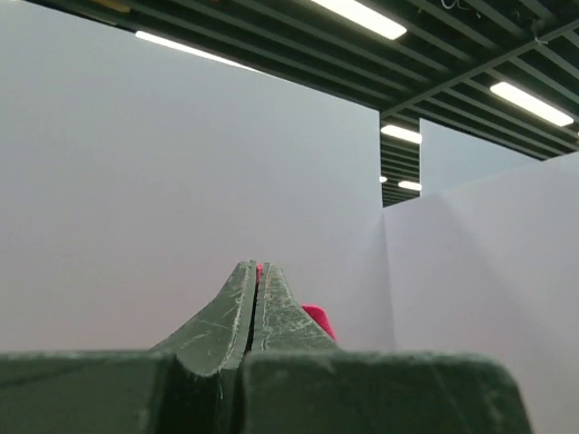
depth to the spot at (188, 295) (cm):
82.1
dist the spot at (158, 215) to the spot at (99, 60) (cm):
30.9
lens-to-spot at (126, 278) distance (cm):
75.9
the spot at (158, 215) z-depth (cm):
81.5
